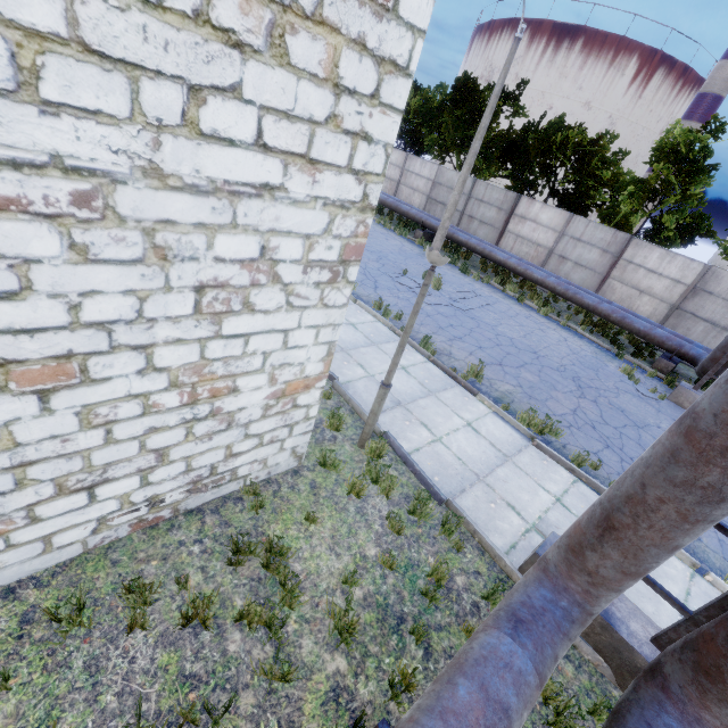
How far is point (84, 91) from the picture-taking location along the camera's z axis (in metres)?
1.86

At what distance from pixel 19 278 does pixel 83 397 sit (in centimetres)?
100

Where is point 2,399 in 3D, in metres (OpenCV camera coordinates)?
(-2.42, 0.24, 2.44)

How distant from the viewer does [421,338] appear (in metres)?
10.1

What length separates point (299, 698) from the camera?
3250 mm

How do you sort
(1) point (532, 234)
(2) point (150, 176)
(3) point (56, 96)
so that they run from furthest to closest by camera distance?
1. (1) point (532, 234)
2. (2) point (150, 176)
3. (3) point (56, 96)

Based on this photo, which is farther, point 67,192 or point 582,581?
point 582,581

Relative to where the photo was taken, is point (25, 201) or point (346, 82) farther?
point (346, 82)

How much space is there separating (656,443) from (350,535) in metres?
3.46

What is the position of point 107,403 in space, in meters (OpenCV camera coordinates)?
(-2.05, 0.31, 2.92)

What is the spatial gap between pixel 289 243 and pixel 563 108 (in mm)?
95171

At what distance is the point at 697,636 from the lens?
276cm

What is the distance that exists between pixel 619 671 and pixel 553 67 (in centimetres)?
9744

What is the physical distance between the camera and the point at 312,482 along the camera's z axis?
5.17m

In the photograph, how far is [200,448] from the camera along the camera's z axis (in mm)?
3875

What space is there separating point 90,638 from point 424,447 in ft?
15.9

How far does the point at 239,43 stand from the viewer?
6.99ft

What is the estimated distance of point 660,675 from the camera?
9.35 ft

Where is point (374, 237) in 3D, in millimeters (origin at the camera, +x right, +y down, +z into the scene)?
(542, -6364, 18266)

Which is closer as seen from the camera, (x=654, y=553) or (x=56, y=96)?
(x=56, y=96)

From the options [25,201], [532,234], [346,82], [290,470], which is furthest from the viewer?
[532,234]

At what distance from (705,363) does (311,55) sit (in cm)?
1420

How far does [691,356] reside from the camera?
12797mm
